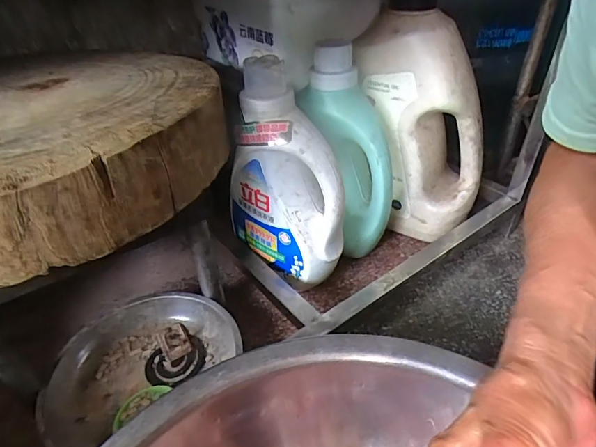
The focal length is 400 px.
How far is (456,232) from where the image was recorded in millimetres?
556

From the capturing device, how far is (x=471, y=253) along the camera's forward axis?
625mm

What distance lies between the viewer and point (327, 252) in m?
0.50

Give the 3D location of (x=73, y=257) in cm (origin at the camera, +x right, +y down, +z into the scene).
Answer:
(-18.1, 2.7, 32.5)

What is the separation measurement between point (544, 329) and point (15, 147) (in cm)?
39.3

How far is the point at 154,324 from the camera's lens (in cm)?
52.9

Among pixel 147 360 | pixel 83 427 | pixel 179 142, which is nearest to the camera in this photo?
pixel 179 142

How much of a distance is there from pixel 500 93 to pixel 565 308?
59.0 cm

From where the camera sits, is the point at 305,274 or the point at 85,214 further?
the point at 305,274

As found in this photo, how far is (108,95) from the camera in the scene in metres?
0.40

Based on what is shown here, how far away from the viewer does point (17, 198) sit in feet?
0.93

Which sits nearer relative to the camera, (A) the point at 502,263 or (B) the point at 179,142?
(B) the point at 179,142

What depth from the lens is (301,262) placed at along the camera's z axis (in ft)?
1.68

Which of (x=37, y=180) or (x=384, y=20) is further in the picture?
(x=384, y=20)

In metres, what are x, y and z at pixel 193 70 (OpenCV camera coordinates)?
(-0.122, -0.178, 0.468)

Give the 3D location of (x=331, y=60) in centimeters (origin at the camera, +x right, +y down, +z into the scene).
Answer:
(4.1, -19.8, 48.8)

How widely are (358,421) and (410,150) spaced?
0.36 meters

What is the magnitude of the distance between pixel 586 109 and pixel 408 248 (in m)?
0.40

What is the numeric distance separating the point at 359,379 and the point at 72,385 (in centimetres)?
32.6

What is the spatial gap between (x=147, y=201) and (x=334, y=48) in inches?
11.38

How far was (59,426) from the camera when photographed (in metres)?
0.42

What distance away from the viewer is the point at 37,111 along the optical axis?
14.71 inches

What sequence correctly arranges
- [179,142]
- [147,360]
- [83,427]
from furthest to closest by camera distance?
[147,360], [83,427], [179,142]
